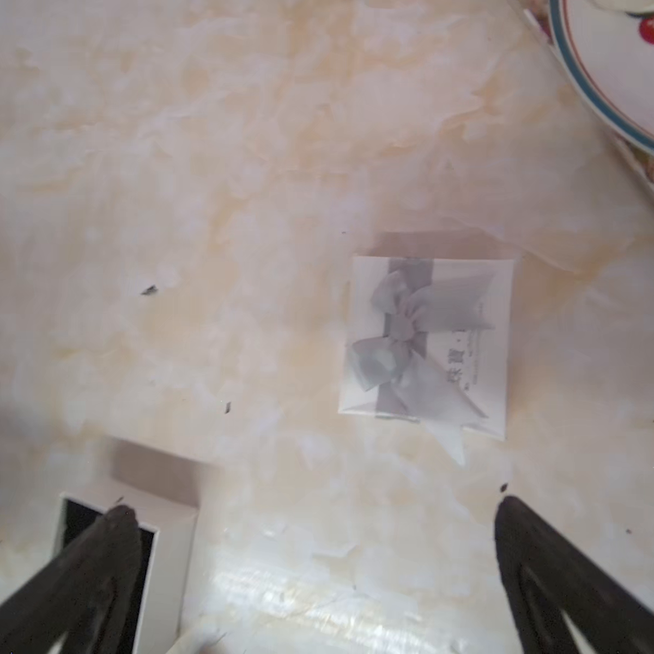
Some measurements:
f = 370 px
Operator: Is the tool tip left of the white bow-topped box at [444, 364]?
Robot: yes
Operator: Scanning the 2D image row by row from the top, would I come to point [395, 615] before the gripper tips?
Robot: no
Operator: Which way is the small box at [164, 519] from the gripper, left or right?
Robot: left
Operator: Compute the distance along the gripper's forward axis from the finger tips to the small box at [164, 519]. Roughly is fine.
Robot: 7cm
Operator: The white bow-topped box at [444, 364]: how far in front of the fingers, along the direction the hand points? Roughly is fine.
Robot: 8cm
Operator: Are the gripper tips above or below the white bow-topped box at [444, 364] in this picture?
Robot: below
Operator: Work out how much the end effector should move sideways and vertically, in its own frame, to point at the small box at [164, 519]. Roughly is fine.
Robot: 9cm to the left; 10cm down
